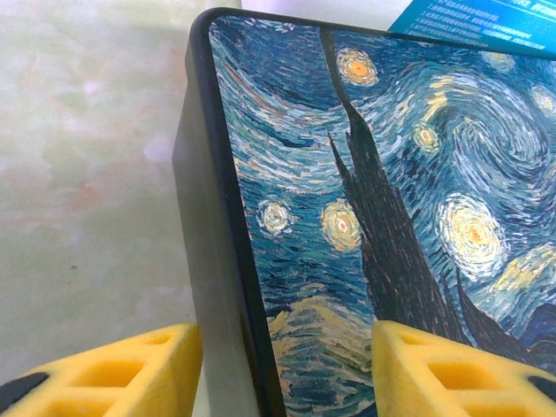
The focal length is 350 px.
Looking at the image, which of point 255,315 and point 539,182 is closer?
point 255,315

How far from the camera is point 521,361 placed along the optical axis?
0.111 meters

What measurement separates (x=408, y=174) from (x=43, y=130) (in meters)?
0.163

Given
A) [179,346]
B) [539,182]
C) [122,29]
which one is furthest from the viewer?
[122,29]

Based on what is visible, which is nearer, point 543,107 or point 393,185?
point 393,185

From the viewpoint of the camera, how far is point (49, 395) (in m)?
0.058

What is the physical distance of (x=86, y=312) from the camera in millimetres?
145

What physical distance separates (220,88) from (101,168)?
95mm

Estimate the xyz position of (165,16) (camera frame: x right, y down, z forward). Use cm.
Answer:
(-6.8, -11.7, 21.0)

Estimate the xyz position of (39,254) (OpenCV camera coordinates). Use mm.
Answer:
(-101, 19, 146)

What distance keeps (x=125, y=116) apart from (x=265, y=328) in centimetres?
14.4

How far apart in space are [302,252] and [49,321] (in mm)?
114

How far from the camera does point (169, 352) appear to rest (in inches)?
2.84

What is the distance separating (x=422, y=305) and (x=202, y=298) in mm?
98

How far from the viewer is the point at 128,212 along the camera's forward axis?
0.540ft

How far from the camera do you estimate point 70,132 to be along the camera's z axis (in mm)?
167

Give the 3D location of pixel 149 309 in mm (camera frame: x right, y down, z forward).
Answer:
(-57, 45, 154)

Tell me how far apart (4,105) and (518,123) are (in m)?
0.236

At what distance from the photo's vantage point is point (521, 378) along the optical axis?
0.062 metres

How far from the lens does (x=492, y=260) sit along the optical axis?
0.121 m

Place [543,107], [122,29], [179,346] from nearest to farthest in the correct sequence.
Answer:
[179,346] → [543,107] → [122,29]

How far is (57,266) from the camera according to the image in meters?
0.147

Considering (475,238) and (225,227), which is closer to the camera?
(225,227)
